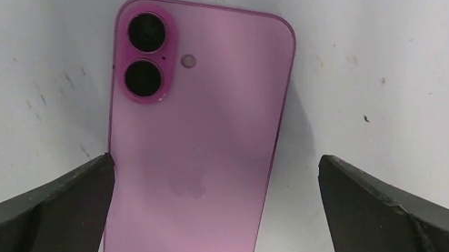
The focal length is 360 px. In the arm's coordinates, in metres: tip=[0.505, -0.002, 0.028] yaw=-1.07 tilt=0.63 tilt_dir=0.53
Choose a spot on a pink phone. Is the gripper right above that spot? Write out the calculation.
Pink phone: pixel (201, 93)
Where the gripper would land: (216, 152)
Offset right in the picture ≈ -0.007 m
Offset up in the picture ≈ 0.028 m
Picture right, in the arm's axes = (cos(yaw), sin(yaw)) = (cos(-1.07), sin(-1.07)) = (0.480, -0.877)
Picture up, in the arm's axes = (-sin(yaw), cos(yaw)) = (0.877, 0.480)
Move = offset right * picture right + offset up * picture up = -0.007 * (0.480, -0.877) + 0.028 * (0.877, 0.480) = (0.021, 0.020) m
New position = tip + move = (0.505, -0.002) + (0.021, 0.020) = (0.526, 0.018) m
Length of the move = sqrt(0.021^2 + 0.020^2) = 0.029 m
Lined up (within 0.02 m)? 0.029 >= 0.02, so no
